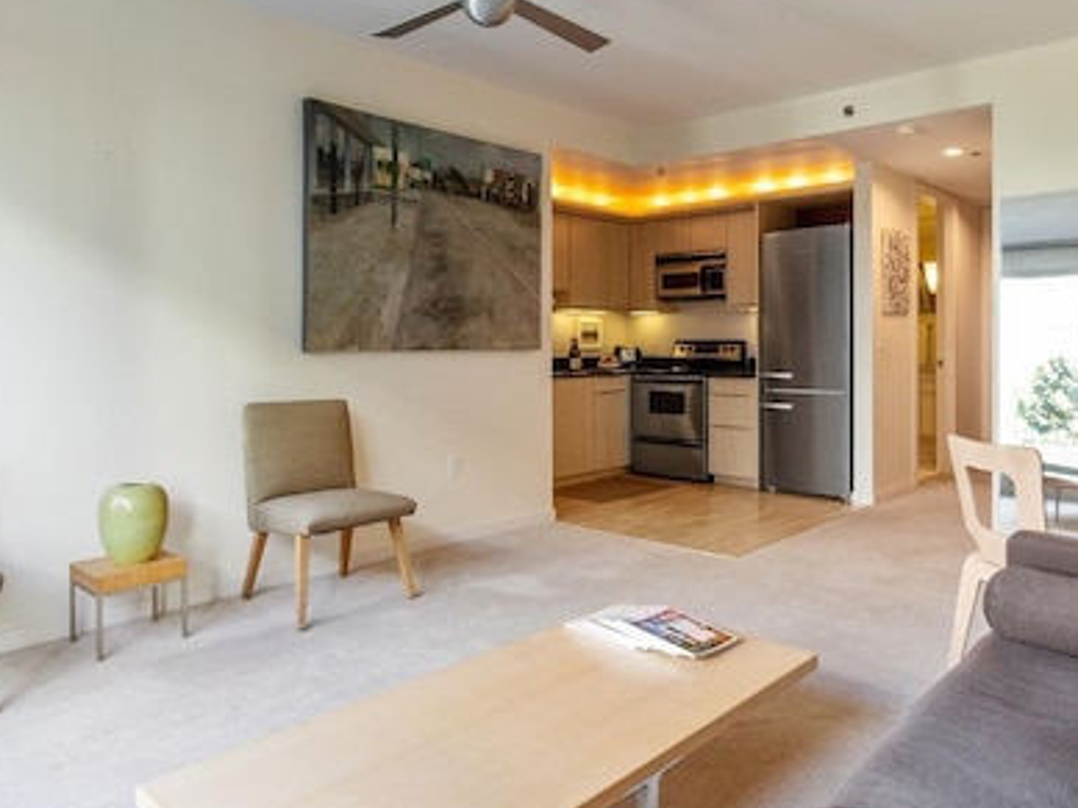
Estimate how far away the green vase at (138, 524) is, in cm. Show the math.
Edges: (133, 482), (133, 565)
Actual span ≈ 30.2 cm
Span in pixels = 565 − 482 = 83 px
Focal length ≈ 820 px
Depth = focal length × actual span / span in pixels = 820 × 30.2 / 83 = 298.4 cm
